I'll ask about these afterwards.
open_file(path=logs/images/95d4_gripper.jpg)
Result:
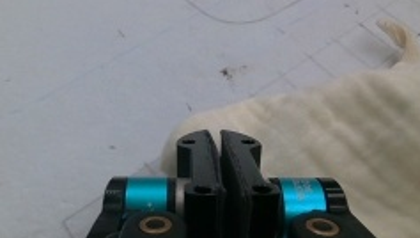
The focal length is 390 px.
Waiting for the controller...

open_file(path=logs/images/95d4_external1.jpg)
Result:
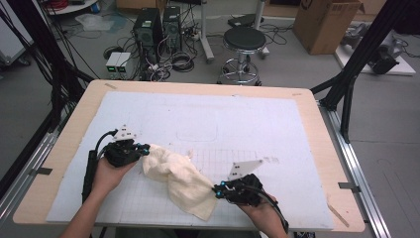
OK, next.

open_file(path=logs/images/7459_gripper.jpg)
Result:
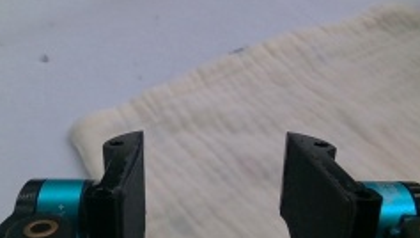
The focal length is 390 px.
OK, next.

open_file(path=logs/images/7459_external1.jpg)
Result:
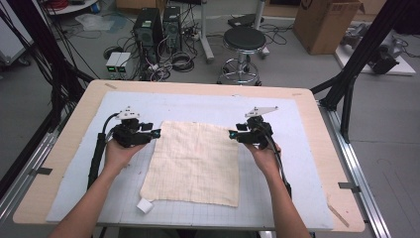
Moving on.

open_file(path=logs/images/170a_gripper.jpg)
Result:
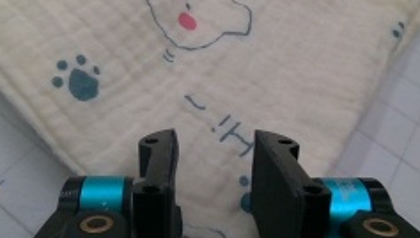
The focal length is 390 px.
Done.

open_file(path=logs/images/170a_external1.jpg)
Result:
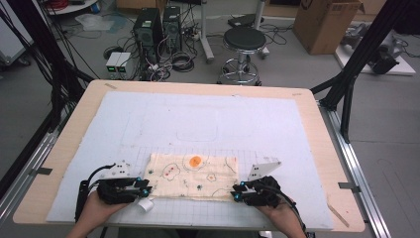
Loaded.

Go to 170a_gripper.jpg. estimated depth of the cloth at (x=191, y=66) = 135 mm
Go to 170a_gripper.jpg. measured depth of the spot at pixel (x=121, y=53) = 126 mm
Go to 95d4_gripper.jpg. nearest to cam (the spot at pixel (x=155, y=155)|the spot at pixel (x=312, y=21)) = the spot at pixel (x=155, y=155)
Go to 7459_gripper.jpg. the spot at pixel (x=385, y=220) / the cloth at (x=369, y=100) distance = 190 mm
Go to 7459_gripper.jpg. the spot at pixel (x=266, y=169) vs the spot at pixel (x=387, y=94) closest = the spot at pixel (x=266, y=169)
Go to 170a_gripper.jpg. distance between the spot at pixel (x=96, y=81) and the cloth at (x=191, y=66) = 37 mm
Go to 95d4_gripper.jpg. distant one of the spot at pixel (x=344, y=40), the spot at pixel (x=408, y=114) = the spot at pixel (x=344, y=40)
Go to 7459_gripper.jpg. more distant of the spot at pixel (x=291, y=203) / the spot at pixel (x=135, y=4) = the spot at pixel (x=135, y=4)
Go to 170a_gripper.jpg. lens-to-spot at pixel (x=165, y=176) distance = 74 mm
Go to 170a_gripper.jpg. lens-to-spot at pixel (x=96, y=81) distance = 110 mm
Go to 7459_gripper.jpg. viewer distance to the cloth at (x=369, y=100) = 255 mm
